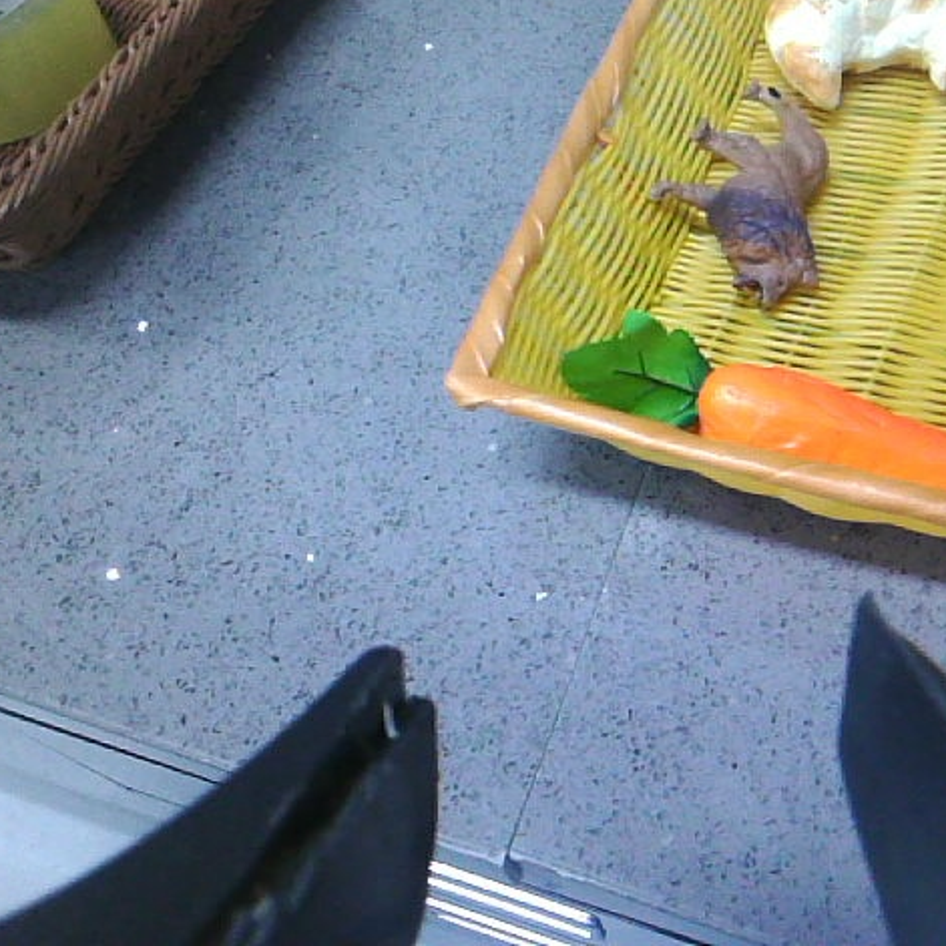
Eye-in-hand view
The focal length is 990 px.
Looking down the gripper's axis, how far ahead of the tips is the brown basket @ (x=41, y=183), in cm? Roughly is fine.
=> The brown basket @ (x=41, y=183) is 31 centimeters ahead.
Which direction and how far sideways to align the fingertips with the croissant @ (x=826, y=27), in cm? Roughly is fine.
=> I'd say 9 centimeters right.
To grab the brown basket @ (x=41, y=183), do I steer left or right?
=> Left, no doubt.
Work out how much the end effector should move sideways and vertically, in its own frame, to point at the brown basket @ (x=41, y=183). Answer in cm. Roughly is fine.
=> Go 23 centimeters left and 3 centimeters up.
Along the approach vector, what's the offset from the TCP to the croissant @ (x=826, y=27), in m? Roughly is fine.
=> Around 0.39 meters to go.
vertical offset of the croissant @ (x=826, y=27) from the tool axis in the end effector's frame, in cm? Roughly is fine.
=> You'd move 9 centimeters up.
